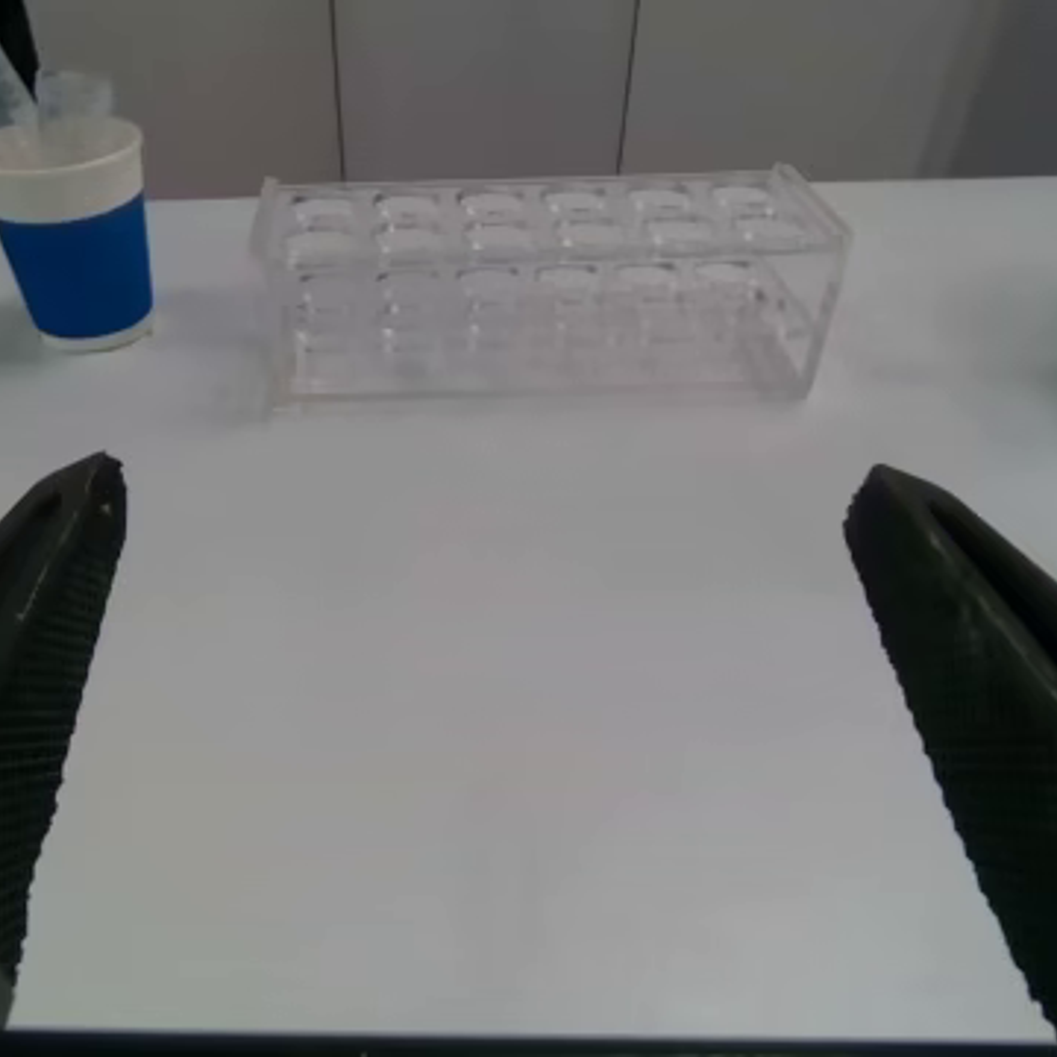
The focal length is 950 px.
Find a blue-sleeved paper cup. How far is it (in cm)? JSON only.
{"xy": [66, 209], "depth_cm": 40.8}
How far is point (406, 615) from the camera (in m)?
0.32
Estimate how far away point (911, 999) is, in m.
0.22
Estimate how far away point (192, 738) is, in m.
0.28
